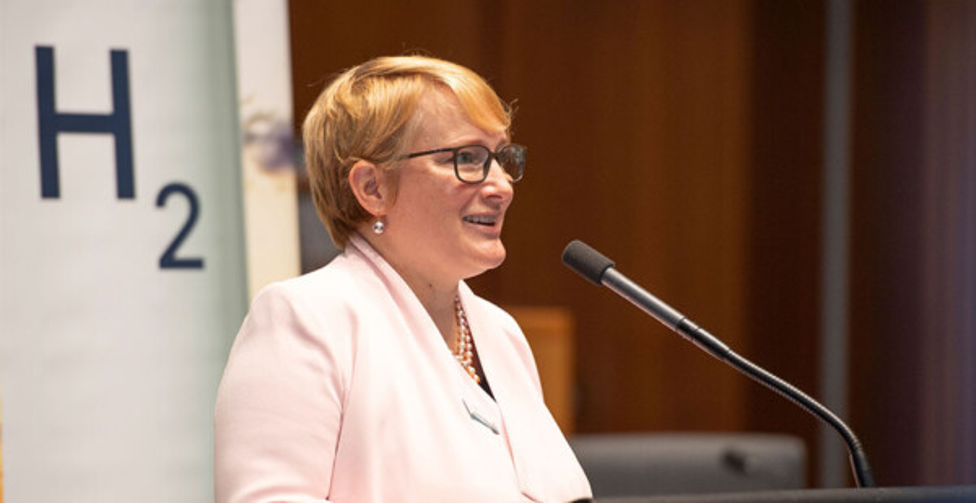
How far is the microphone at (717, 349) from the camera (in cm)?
459.4
